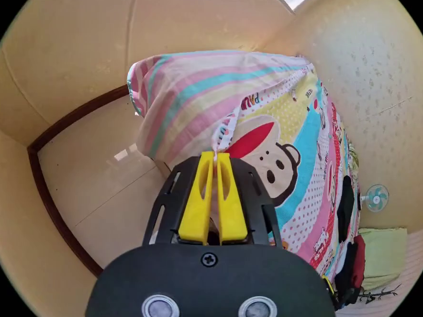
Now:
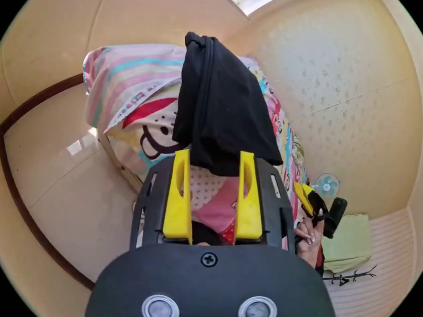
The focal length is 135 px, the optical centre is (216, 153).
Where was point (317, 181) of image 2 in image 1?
[367, 193]
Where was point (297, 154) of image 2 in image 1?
[353, 165]
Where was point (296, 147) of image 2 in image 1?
[352, 156]
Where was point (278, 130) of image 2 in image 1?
[338, 139]
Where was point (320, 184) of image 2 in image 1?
[371, 196]
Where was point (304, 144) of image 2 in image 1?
[358, 152]
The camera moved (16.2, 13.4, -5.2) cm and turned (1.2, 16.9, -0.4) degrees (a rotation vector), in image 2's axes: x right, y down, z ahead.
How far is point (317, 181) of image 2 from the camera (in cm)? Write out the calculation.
Same point in image 1: (367, 193)
Lens distortion: too large to triangulate
Depth by eye ≈ 156.9 cm
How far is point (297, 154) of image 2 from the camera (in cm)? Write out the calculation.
Same point in image 1: (353, 165)
Lens distortion: too large to triangulate
Depth by eye ≈ 139.9 cm
